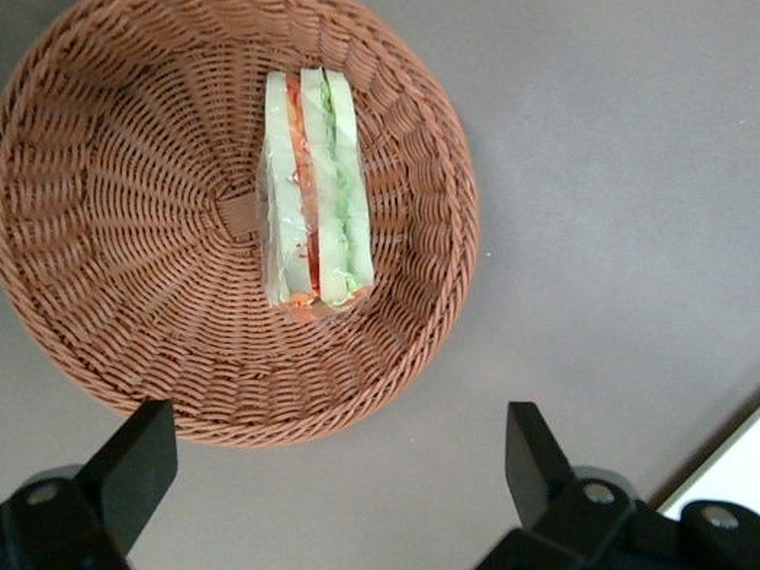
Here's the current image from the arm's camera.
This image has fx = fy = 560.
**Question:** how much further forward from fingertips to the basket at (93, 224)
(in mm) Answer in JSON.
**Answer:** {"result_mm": 219}

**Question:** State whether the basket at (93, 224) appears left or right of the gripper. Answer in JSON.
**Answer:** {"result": "left"}

